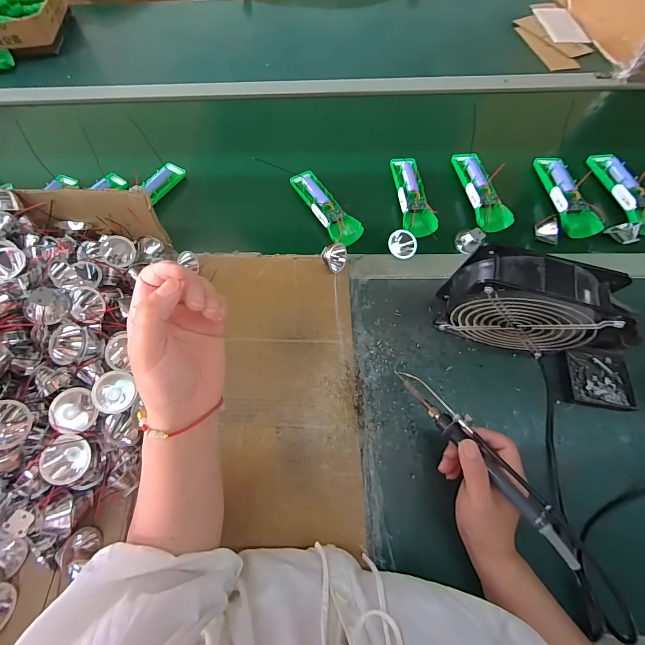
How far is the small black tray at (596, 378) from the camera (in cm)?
41.7
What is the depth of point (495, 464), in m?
0.325
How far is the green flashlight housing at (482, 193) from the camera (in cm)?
56.7
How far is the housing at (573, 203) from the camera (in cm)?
54.9
